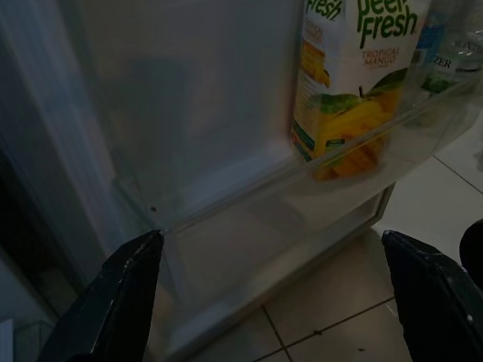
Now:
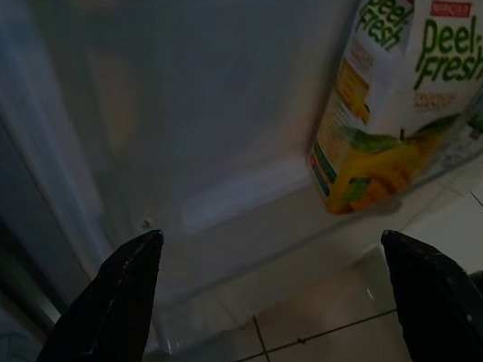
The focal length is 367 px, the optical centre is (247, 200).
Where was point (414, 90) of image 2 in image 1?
[361, 49]
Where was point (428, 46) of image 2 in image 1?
[363, 9]
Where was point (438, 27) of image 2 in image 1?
out of view
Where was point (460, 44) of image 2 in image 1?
[390, 5]
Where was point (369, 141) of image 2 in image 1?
[334, 102]
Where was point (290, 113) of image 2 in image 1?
[266, 94]
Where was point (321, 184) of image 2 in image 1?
[304, 155]
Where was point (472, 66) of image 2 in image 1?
[404, 22]
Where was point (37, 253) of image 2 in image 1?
[63, 226]
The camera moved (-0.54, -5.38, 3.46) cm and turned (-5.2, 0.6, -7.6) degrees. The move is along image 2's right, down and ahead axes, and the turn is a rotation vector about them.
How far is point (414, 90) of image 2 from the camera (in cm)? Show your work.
Same point in image 1: (361, 49)
Lens distortion: small
With the camera's turn undone = (361, 49) rotated by (5.2, -0.6, 7.6) degrees = (383, 26)
Shift in y = 26 - 90 = -64 px
Pixels from centre = 26 - 200 = -174 px
Depth = (focal length * move down - pixels from centre * move ahead) / shift = (367 * (-5.38) - (-174) * 3.46) / (-64) = (-1974.46 - (-602.04)) / (-64) = -1372.42 / (-64) = 21.4 cm
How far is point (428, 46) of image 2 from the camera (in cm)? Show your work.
Same point in image 1: (363, 9)
Lens distortion: small
With the camera's turn undone = (363, 9) rotated by (5.2, -0.6, 7.6) degrees = (392, -17)
Shift in y = -17 - 46 = -63 px
Pixels from centre = -17 - 200 = -217 px
Depth = (focal length * move down - pixels from centre * move ahead) / shift = (367 * (-5.38) - (-217) * 3.46) / (-63) = (-1974.46 - (-750.82)) / (-63) = -1223.64 / (-63) = 19.4 cm
